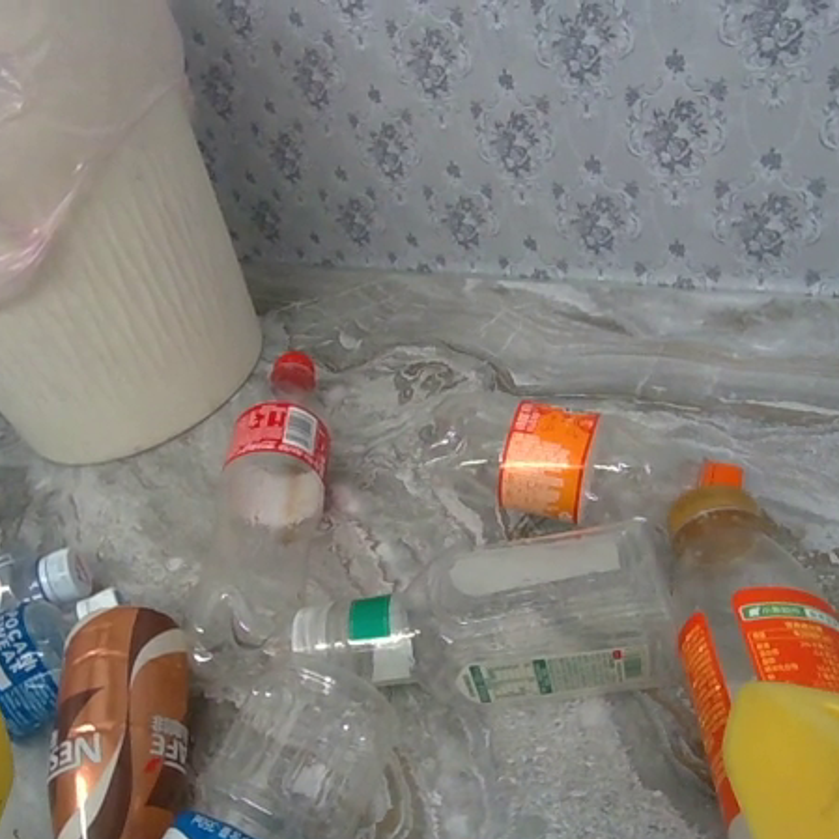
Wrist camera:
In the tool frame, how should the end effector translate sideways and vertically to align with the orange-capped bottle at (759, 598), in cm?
14.4 to the right, 8.8 down
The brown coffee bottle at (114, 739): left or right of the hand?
left
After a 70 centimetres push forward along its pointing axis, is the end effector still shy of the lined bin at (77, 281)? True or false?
false
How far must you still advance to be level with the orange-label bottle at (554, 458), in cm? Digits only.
25.6
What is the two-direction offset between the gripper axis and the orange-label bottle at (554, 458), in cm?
9.6 to the right, 8.7 down
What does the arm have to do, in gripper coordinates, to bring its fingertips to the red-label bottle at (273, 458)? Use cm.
4.8 to the left, 10.9 down, 30.2 forward
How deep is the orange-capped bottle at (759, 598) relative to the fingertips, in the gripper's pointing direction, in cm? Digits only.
14.3
